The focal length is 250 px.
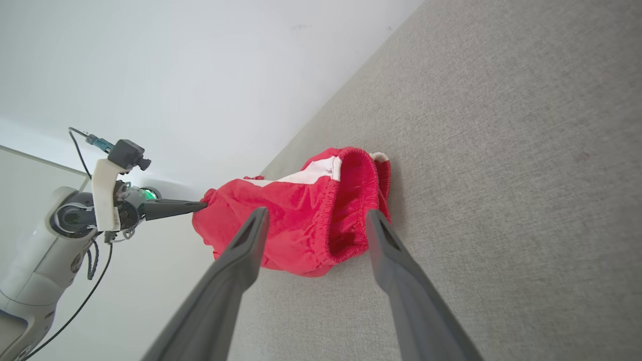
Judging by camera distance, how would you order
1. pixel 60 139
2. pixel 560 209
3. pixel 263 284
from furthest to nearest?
pixel 60 139 → pixel 263 284 → pixel 560 209

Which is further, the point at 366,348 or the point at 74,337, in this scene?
the point at 74,337

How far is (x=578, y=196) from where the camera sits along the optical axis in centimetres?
12.3

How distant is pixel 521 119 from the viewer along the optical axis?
6.19 inches

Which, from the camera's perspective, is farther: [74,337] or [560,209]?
[74,337]

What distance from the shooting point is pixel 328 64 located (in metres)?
0.668

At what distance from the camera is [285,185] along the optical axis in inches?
9.77

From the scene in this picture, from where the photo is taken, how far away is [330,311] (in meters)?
0.262

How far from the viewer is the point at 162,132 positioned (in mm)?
983

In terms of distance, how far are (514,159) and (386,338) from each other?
16.0 cm

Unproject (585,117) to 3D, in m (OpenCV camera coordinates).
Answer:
(0.146, -0.046, 0.129)

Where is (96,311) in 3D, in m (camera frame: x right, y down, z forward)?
(-0.811, 0.398, 0.856)

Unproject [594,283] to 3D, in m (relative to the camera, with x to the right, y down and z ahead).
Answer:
(0.129, 0.039, 0.110)

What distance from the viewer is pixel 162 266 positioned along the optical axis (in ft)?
3.485

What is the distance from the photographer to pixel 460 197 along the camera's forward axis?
176 millimetres

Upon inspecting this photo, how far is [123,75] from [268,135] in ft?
1.601

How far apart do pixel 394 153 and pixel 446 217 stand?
0.090 metres

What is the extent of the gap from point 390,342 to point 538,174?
155mm

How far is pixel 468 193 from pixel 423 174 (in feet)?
0.146

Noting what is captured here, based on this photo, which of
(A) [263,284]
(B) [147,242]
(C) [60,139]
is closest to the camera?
(A) [263,284]

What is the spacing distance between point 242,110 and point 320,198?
0.749 m

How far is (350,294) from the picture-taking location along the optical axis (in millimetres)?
242
